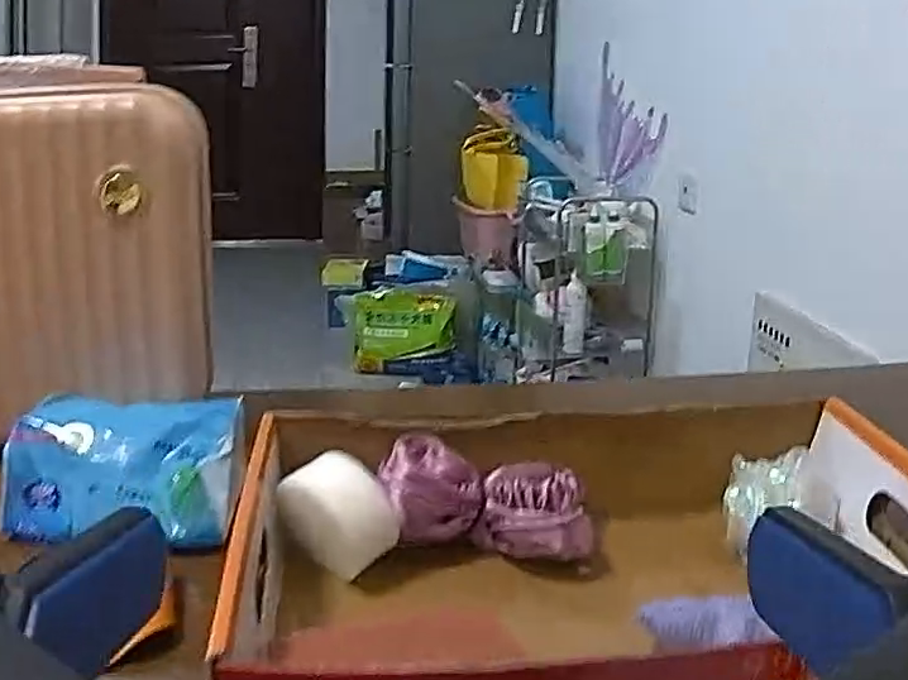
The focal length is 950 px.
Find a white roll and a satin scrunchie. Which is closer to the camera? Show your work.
White roll: at (337, 517), depth ≈ 43.2 cm
Satin scrunchie: at (484, 511), depth ≈ 48.3 cm
Compare the depths: 43.2 < 48.3
Answer: white roll
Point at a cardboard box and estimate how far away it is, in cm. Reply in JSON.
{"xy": [337, 675], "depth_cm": 28.2}
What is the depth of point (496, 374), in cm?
270.5
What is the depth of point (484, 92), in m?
3.059
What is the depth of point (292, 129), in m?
4.755
